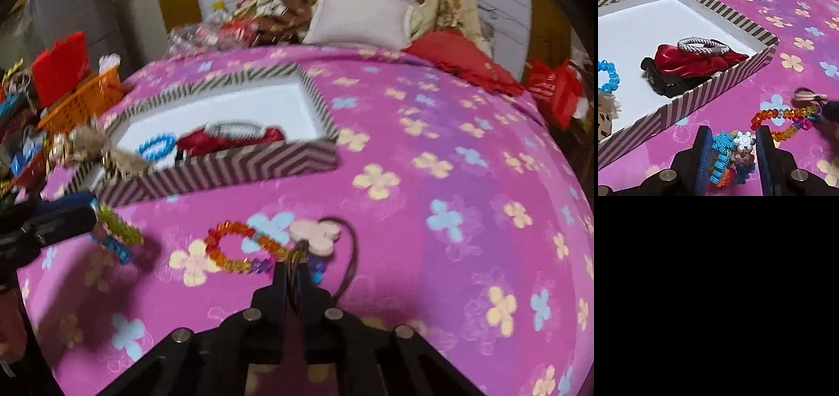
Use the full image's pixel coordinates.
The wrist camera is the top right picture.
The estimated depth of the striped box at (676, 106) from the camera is 19 cm.
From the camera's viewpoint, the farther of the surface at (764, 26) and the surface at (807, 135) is the surface at (764, 26).
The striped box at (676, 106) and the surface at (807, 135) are 14 cm apart.
